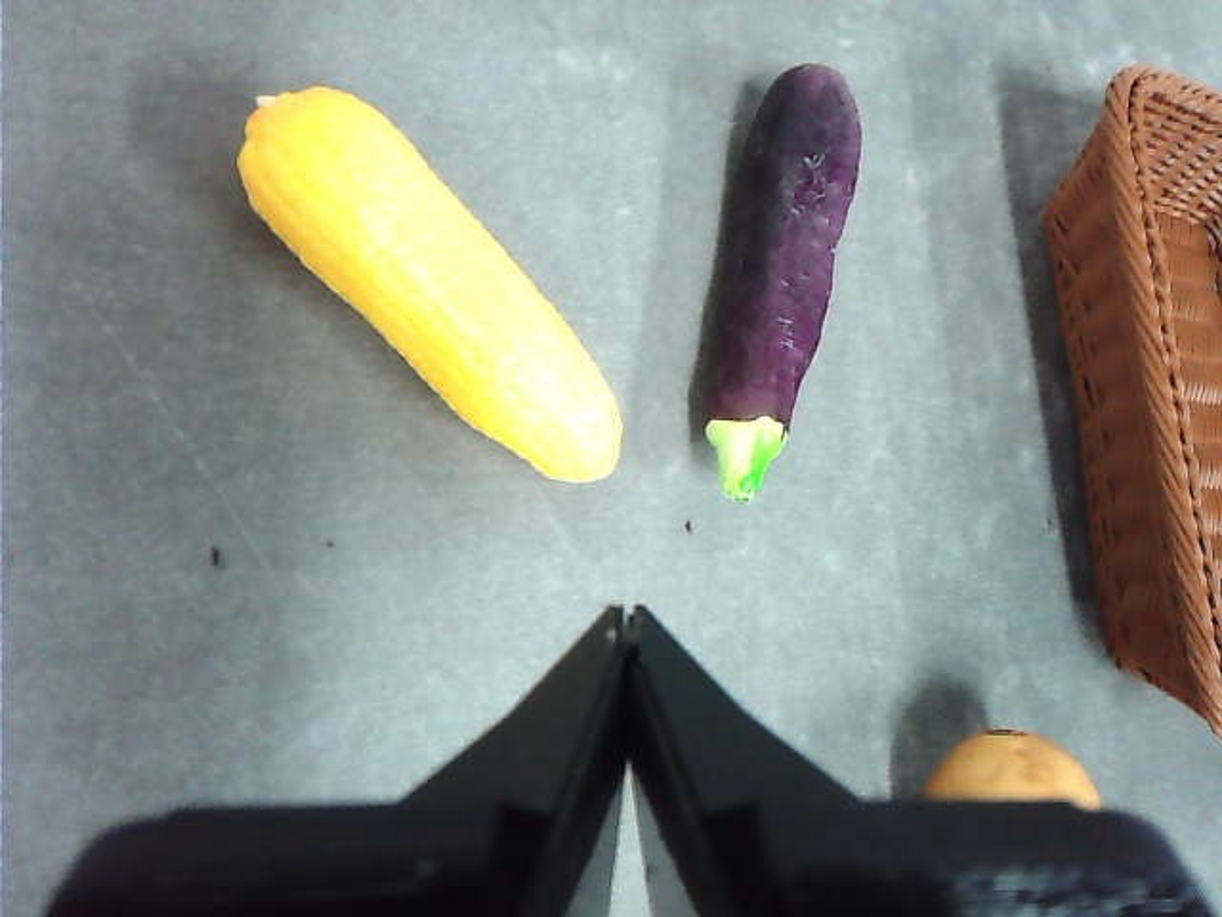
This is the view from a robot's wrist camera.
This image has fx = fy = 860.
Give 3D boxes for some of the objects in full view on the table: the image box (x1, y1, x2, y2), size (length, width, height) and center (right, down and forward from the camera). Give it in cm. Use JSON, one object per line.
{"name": "yellow squash", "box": [237, 88, 622, 481], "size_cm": [13.2, 3.8, 4.0], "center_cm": [-5.0, -4.3, 25.0]}
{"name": "purple eggplant", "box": [705, 65, 861, 502], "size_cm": [16.4, 3.6, 3.6], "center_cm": [5.7, -6.3, 31.3]}

